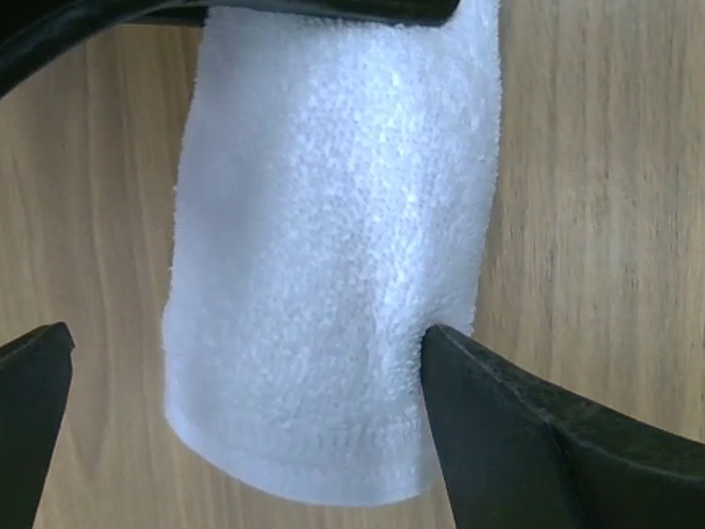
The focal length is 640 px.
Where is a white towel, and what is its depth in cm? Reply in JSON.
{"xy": [338, 172], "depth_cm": 13.4}
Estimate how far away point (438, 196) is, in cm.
13.7
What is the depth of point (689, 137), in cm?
17.0
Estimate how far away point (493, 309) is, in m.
0.189
